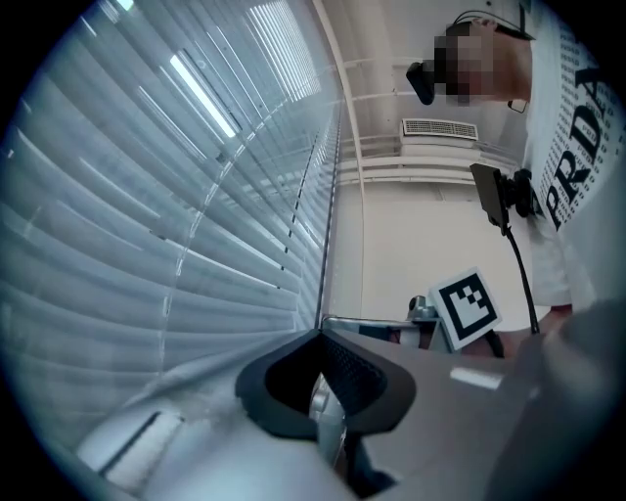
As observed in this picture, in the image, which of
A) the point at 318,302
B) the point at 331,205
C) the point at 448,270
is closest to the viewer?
the point at 318,302

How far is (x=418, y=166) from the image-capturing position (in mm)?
1315

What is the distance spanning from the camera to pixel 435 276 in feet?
4.064

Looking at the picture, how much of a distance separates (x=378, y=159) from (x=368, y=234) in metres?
0.808

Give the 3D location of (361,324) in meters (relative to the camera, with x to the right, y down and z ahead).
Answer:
(0.047, 0.076, 0.143)

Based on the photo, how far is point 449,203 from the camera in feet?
4.896

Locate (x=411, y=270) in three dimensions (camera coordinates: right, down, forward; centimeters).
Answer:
(95.3, 18.2, 133.8)

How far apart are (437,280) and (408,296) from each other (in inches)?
14.04

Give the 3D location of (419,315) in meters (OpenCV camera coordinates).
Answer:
(0.107, 0.066, 0.129)

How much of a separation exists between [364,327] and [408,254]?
5.114 feet

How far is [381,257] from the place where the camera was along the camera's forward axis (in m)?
1.475

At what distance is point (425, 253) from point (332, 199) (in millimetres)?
1589

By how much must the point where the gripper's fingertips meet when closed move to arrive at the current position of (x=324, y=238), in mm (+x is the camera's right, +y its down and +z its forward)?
(3, -74, 100)

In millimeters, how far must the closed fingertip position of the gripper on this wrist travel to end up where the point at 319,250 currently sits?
110

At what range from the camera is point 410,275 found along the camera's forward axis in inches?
52.11

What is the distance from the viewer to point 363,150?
157.7cm

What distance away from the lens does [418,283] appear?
4.177ft

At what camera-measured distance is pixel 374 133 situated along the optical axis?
1.564 metres

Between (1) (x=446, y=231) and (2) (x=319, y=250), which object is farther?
(1) (x=446, y=231)

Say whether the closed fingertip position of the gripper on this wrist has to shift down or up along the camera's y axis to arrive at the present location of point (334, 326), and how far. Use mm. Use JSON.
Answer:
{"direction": "down", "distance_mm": 31}

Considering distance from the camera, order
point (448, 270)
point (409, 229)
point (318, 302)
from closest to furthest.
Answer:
point (318, 302) < point (448, 270) < point (409, 229)

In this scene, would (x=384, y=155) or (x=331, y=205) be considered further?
(x=384, y=155)

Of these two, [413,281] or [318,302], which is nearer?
[318,302]

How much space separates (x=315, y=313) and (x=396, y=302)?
1393mm

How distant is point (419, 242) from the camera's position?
142.2cm

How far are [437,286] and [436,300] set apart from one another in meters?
0.014
